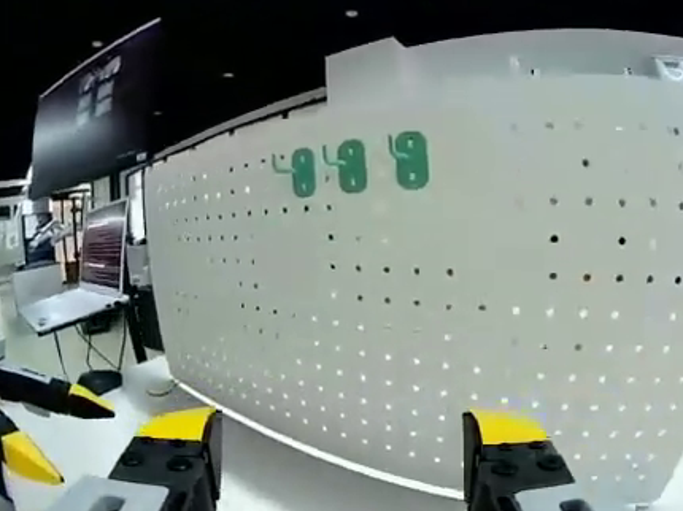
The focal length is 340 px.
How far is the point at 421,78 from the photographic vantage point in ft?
8.340

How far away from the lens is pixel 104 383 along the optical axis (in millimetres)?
461

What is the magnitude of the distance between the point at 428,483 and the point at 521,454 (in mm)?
277

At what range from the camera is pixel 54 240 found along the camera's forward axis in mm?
3195

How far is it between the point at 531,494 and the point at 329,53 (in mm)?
3457

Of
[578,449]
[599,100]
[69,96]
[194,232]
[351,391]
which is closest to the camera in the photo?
[599,100]

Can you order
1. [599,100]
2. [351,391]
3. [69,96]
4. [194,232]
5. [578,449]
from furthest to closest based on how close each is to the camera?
[69,96]
[194,232]
[351,391]
[578,449]
[599,100]

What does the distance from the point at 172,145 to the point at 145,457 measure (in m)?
5.653

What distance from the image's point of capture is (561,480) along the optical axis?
0.166 ft

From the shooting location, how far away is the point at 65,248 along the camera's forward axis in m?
3.516

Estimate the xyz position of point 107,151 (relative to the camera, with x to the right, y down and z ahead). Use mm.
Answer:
(-534, -239, 606)

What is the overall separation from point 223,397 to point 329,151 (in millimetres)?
368

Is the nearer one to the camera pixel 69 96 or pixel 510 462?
pixel 510 462

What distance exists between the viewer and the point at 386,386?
0.931 feet

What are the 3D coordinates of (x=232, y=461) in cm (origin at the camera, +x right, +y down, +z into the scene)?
(-12.9, 24.6, 33.2)

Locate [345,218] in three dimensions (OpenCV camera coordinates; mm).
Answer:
(3, -31, 282)

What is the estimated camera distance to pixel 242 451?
1.159 ft

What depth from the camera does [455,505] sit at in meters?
0.247

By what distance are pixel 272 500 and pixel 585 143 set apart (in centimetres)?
41.3

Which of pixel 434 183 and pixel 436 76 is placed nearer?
pixel 434 183

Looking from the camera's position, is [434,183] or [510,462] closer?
[510,462]

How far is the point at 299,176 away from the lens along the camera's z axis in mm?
302

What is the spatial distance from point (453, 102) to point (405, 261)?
0.127 metres
